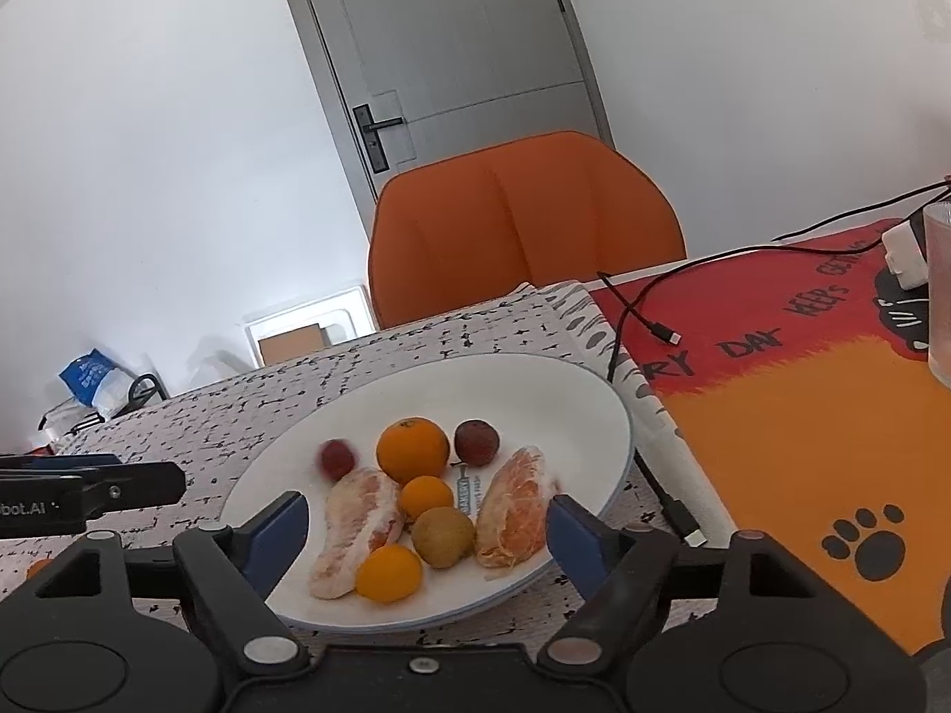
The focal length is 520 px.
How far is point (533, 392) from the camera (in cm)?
28.3
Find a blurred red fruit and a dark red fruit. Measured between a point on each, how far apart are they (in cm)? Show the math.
Blurred red fruit: pixel (339, 457), depth ≈ 28.7 cm
Dark red fruit: pixel (477, 442), depth ≈ 26.7 cm
Gap in the image plane ≈ 7.7 cm
Depth gap = 28.7 − 26.7 = 2.0 cm
Total distance = √(gap in the image plane² + depth gap²) = √(7.7² + 2.0²) = 8.0 cm
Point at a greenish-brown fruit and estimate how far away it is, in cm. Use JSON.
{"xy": [445, 536], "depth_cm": 20.7}
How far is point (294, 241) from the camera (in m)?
1.699
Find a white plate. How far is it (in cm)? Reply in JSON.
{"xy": [548, 392], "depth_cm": 27.5}
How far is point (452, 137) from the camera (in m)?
1.541
